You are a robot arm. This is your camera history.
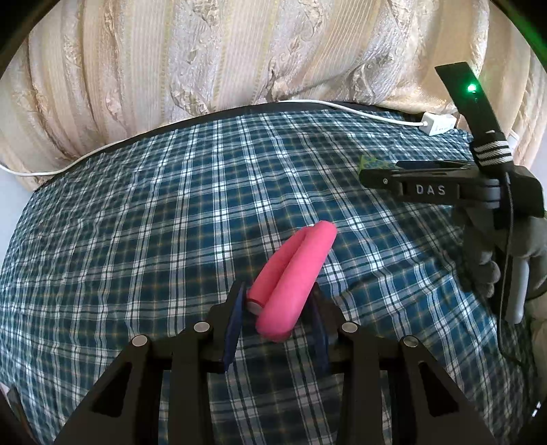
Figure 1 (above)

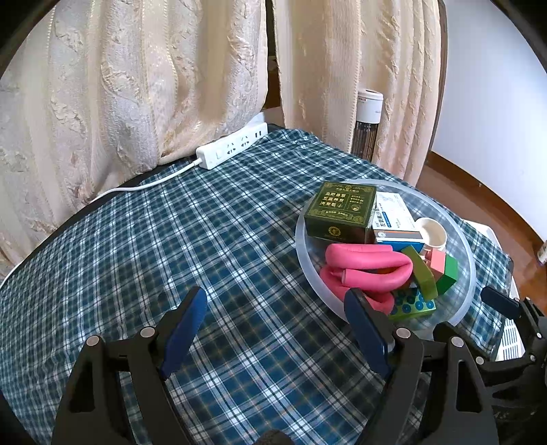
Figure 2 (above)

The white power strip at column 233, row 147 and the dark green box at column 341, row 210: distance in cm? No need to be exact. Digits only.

30

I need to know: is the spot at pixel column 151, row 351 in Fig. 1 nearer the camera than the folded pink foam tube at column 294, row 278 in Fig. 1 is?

yes

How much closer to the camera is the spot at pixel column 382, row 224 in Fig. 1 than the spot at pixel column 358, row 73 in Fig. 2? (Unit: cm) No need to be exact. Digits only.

21

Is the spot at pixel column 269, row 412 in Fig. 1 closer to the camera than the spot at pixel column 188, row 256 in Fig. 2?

yes

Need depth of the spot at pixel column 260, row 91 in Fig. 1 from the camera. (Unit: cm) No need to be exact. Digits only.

31

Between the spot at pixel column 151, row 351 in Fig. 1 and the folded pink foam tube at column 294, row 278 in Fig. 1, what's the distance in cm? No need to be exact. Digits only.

7

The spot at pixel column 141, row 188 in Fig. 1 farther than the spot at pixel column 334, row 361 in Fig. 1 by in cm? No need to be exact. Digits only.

15

